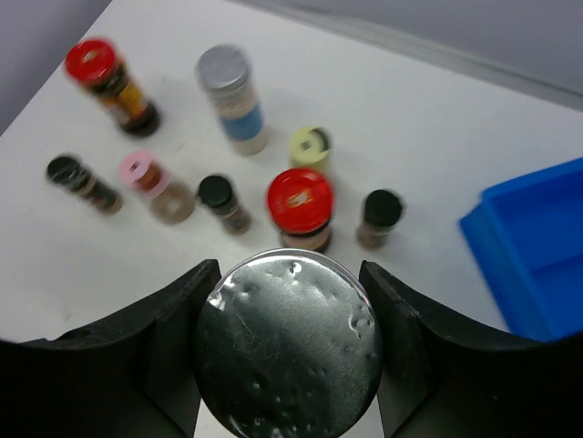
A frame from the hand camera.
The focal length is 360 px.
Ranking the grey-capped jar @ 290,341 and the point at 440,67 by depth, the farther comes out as the point at 440,67.
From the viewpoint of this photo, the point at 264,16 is sixty centimetres away.
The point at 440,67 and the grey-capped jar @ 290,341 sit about fifty-six centimetres from each other.
